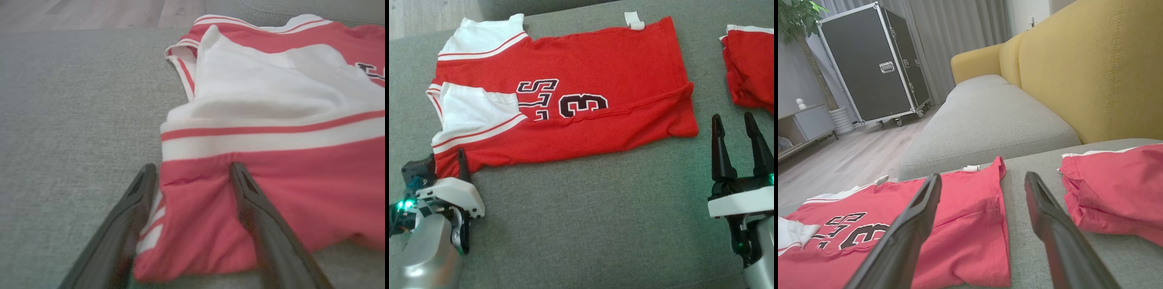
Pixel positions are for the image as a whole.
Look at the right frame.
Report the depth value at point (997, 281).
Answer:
roughly 16.3 cm
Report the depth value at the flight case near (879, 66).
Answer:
roughly 243.9 cm
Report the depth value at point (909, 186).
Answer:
roughly 37.1 cm
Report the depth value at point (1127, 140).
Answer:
roughly 41.0 cm
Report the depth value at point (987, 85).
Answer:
roughly 169.7 cm
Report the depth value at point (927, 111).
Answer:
roughly 327.6 cm
